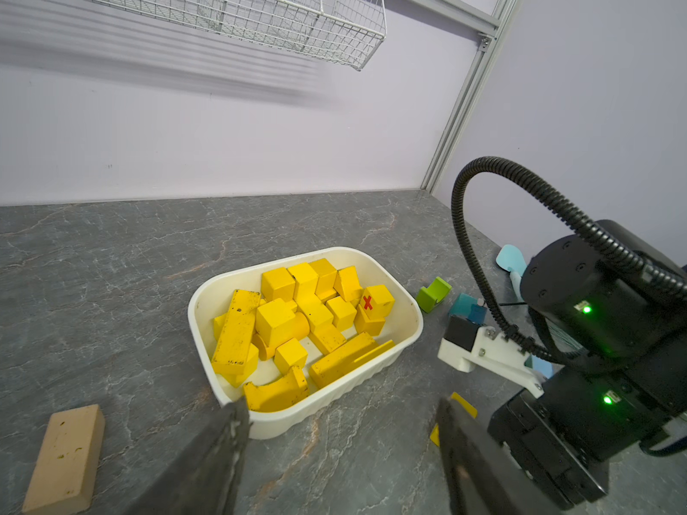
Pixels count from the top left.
how far the white tray at (196, 312) from the spot at pixel (645, 304)
Answer in millimeters. Just the number.
Answer: 332
Tell me: the spot at pixel (447, 188) or the white tray at (196, 312), which is nearer the camera?
Answer: white tray at (196, 312)
Looking at this photo, what's the depth of the spot at pixel (283, 389) (millimeters)? Just the number.
Answer: 293
What's the camera's distance to the spot at pixel (157, 323) (millimeters)? Just the number.
Answer: 326
In this photo, does the spot at pixel (536, 442) lie less than 90 mm from the point the shot was taken from?
Answer: nope
distance from camera to the spot at pixel (618, 402) (millimeters)? Just the number.
Answer: 184
Find the distance between the spot at pixel (582, 417) and the camera. Answer in millimeters. Just the number.
Answer: 197
